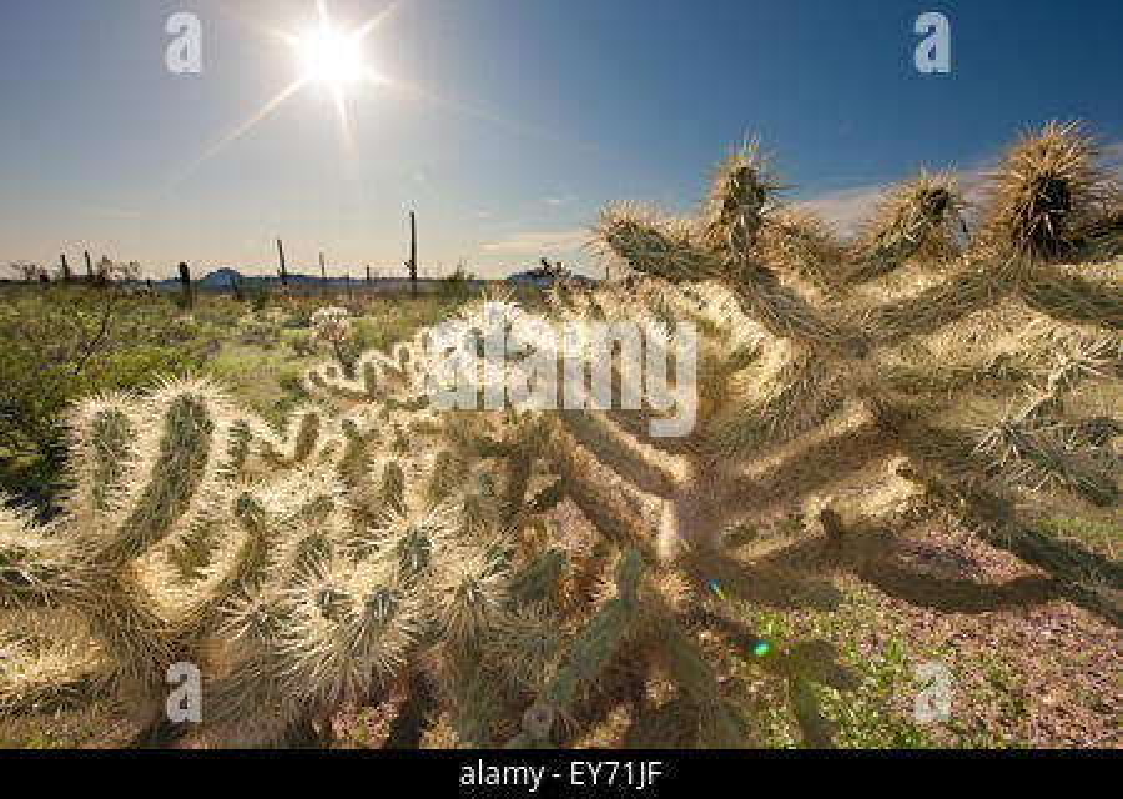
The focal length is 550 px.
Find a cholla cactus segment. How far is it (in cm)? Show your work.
Pixel: (1044, 191)
Edge pixels: (1009, 250), (1079, 126)
Apparent size = √((1079 - 1009)² + (250 - 126)²) = 142 px
Actual size ≈ 12.0 cm
Depth = focal length × actual size / apparent size = 550 × 12.0 / 142 = 46.5 cm
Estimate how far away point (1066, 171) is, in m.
0.45
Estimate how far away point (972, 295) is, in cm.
51.8
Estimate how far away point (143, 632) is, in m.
0.57
